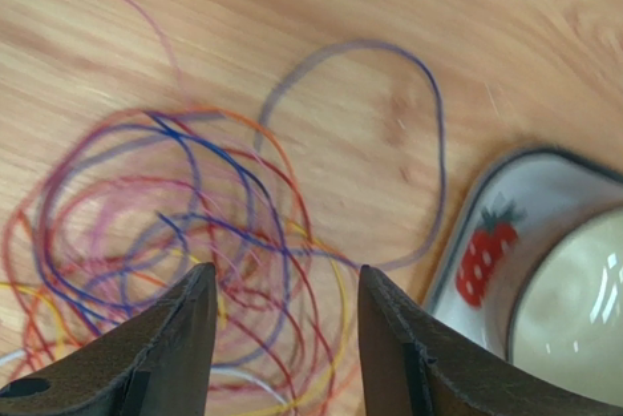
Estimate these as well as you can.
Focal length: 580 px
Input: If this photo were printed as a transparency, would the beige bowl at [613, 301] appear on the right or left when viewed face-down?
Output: Left
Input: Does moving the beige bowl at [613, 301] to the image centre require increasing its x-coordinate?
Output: No
